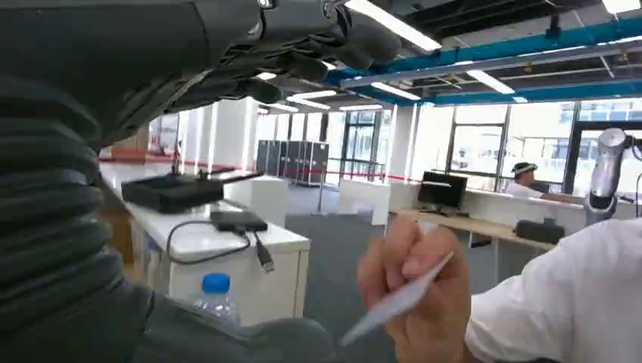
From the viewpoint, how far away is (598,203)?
1.35 metres

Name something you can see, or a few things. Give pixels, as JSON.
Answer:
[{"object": "card", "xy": [400, 297]}]

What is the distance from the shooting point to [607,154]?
135.6 centimetres
